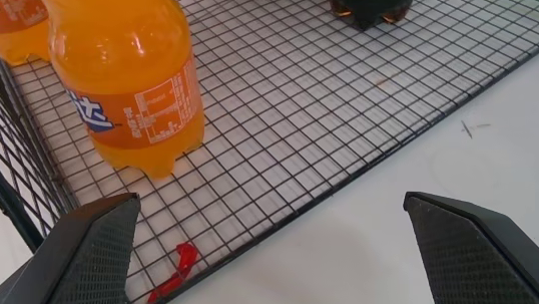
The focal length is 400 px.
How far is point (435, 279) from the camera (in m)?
0.09
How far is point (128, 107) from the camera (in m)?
0.18
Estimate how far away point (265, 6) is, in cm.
32.2
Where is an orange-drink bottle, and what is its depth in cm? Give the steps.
Pixel: (116, 55)
Edges: (50, 59), (189, 27)
Span in the image = √((189 - 50)² + (59 - 27)²) = 143 px
Real span ≈ 6.1 cm
Depth = focal length × real span / span in the image = 400 × 6.1 / 143 = 17.1 cm
